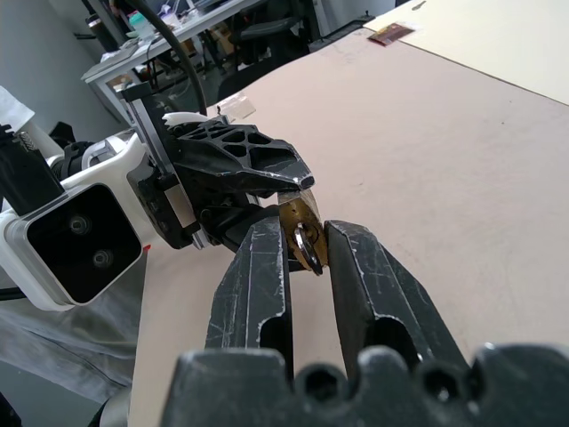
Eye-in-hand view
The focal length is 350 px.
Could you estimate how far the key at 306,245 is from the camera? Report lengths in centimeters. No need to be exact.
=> approximately 10 centimeters
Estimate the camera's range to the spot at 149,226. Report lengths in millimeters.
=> approximately 180 millimeters
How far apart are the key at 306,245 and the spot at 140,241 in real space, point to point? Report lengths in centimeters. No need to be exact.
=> approximately 10 centimeters
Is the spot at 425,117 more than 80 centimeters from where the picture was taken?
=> nope
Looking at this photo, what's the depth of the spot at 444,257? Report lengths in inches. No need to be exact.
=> approximately 9 inches
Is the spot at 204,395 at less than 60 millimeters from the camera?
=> yep
